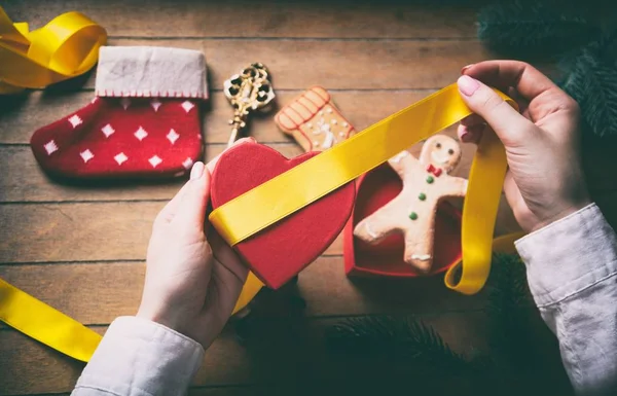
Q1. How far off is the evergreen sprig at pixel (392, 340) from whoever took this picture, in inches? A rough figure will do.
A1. approx. 23 inches

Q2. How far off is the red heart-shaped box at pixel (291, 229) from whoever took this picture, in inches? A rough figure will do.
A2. approx. 21 inches

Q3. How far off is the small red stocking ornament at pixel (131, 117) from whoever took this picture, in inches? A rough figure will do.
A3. approx. 26 inches

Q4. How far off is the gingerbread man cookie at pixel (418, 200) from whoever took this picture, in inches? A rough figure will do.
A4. approx. 24 inches

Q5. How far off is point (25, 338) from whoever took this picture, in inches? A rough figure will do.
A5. approx. 24 inches

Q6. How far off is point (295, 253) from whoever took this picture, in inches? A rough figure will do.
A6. approx. 21 inches

